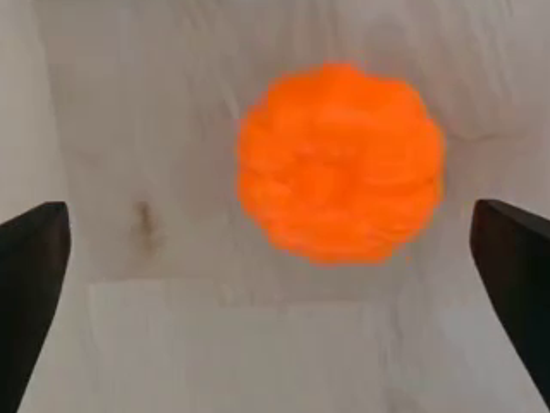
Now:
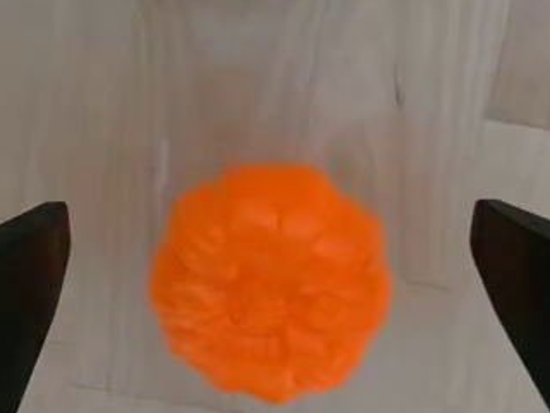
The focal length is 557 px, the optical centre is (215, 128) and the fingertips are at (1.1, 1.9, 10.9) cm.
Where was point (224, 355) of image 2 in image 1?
[308, 231]
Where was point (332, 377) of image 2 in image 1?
[410, 223]
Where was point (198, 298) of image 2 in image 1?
[272, 192]
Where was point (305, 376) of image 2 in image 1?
[383, 229]
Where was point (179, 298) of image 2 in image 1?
[259, 197]
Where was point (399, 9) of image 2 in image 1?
out of view
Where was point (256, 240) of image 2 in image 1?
[301, 132]
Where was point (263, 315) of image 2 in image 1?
[327, 190]
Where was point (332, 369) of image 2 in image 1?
[406, 216]
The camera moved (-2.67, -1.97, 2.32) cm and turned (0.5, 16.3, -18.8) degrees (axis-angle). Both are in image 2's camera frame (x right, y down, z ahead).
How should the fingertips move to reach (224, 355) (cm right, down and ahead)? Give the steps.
Same point in image 1: (308, 231)
Lens distortion: small
Corrected for the turn = (308, 231) rotated by (-0.5, -16.3, 18.8) degrees = (112, 235)
Disparity in y = 235 − 355 = -120 px
Pixels from centre = 235 − 128 = 107 px
Depth = (focal length × move down − pixels from centre × move ahead) ÷ disparity = (557 × (-1.97) − 107 × 2.32) ÷ (-120) = (-1097.29 − 248.24) ÷ (-120) = -1345.53 ÷ (-120) = 11.2 cm
Right of the camera = (x − centre x) × depth ÷ focal length = (224 − 215) × 11.2 ÷ 557 = 0.2 cm
Down from the camera = (y − centre y) × depth ÷ focal length = (355 − 128) × 11.2 ÷ 557 = 4.6 cm
Offset = (right, down, depth) − fingertips = (0.2, 4.6, 11.2) − (1.1, 1.9, 10.9) = (-0.9, 2.7, 0.3) cm
Between the fingers? no
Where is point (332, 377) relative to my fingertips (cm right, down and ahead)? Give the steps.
Same point in image 1: (410, 223)
Lens distortion: small
Corrected for the turn = (410, 223) rotated by (-0.5, -16.3, 18.8) degrees = (208, 253)
Disparity in x = 208 − 332 = -124 px
Pixels from centre = 208 − 215 = -7 px
Depth = (focal length × move right − pixels from centre × move ahead) ÷ disparity = (557 × (-2.67) − (-7) × 2.32) ÷ (-124) = (-1487.19 − (-16.24)) ÷ (-124) = -1470.95 ÷ (-124) = 11.9 cm
Right of the camera = (x − centre x) × depth ÷ focal length = (332 − 215) × 11.9 ÷ 557 = 2.5 cm
Down from the camera = (y − centre y) × depth ÷ focal length = (377 − 128) × 11.9 ÷ 557 = 5.3 cm
Offset = (right, down, depth) − fingertips = (2.5, 5.3, 11.9) − (1.1, 1.9, 10.9) = (1.4, 3.4, 1.0) cm
Between the fingers? no
